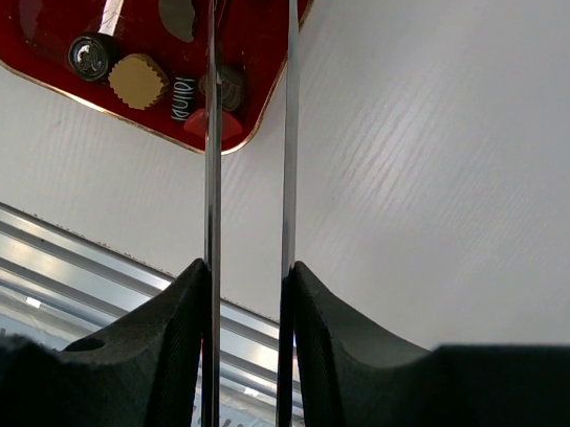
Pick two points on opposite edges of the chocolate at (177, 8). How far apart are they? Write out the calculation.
Physical size ~ 1.8 cm
Endpoints: (159, 12), (192, 5)
Apparent size = sqrt((192 - 159)**2 + (12 - 5)**2) = 34 px
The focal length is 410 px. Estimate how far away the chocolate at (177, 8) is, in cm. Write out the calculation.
Distance from the camera = focal length * physical size / apparent size = 410 * 1.8 / 34 = 21.7 cm
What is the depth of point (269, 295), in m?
0.292
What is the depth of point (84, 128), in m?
0.256
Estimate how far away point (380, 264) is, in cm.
27.6
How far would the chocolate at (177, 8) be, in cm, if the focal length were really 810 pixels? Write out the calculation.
Distance from the camera = focal length * physical size / apparent size = 810 * 1.8 / 34 = 42.9 cm
